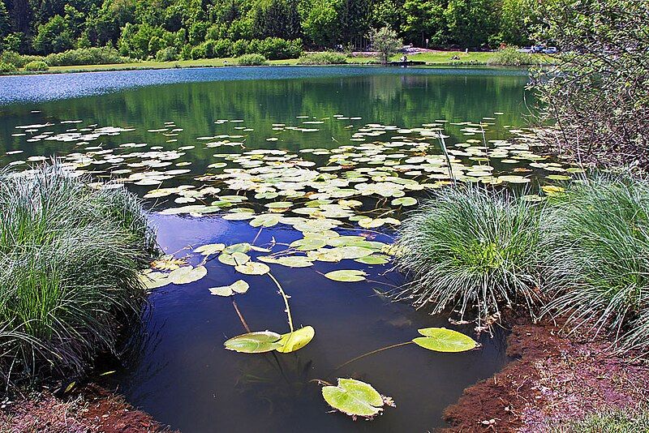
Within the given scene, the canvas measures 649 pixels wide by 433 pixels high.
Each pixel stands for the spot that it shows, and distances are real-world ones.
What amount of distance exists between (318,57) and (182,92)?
27262 millimetres

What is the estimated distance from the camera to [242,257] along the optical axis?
3201 mm

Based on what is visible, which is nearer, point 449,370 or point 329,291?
point 449,370

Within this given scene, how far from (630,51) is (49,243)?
3948mm

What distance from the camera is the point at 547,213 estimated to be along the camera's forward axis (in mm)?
2902

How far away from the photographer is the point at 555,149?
5.30 meters

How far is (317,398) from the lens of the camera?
76.7 inches

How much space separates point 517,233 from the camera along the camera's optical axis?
2678 millimetres

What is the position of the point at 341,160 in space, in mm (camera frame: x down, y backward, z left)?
(-674, -5891, -199)

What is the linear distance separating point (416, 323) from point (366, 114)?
28.7 ft

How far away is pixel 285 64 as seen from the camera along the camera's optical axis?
41625 mm

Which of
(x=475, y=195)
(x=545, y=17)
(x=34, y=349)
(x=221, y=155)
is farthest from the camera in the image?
(x=221, y=155)

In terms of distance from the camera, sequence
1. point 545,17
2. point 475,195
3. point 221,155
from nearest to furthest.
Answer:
point 475,195 → point 545,17 → point 221,155

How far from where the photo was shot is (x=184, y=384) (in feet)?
6.79

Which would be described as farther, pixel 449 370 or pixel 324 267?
pixel 324 267

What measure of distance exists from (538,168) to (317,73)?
2487cm

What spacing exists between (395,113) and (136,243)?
860cm

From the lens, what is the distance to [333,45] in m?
53.6

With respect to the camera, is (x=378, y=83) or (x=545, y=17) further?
(x=378, y=83)

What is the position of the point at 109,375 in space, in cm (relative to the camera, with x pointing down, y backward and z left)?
(68, -211, 92)

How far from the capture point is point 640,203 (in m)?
2.37

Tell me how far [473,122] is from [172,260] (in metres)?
7.41

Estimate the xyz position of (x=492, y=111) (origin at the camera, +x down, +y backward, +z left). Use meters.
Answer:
(-2.32, -10.88, -3.71)
